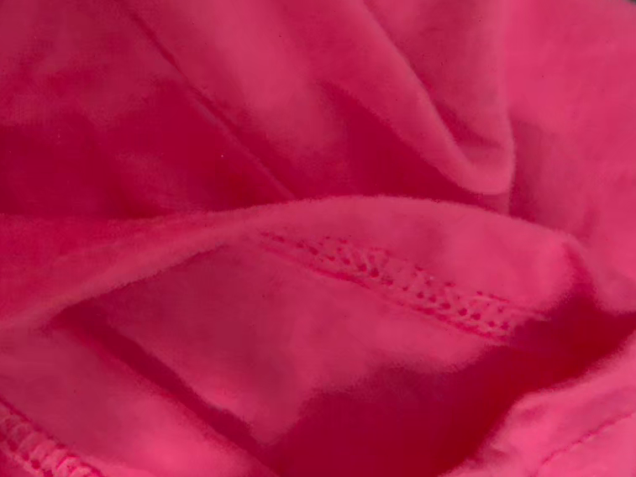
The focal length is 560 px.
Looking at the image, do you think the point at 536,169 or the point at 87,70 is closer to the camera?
the point at 87,70

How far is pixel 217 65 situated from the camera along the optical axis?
91mm

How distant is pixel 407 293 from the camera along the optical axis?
0.105m

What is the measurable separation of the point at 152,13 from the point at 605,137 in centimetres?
8.7

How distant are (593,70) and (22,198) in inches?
4.22

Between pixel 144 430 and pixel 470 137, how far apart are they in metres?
0.077

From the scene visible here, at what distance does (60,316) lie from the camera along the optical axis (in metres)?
0.098

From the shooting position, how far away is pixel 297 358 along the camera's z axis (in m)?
0.109

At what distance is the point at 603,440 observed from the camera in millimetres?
105

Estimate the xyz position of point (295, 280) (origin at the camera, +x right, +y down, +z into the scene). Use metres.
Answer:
(-0.005, 0.007, 0.106)

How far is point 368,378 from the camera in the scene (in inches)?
4.33

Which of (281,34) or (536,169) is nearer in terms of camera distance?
(281,34)

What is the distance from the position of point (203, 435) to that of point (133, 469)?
0.015 m

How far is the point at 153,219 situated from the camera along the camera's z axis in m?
0.087

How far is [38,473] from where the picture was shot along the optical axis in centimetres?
9.9

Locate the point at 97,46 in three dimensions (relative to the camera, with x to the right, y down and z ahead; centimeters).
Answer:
(-3.7, -3.0, 9.1)

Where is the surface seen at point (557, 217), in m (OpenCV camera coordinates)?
(0.045, -0.003, 0.117)

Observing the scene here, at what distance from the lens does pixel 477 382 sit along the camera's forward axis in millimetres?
108

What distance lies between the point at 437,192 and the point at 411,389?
0.035 meters
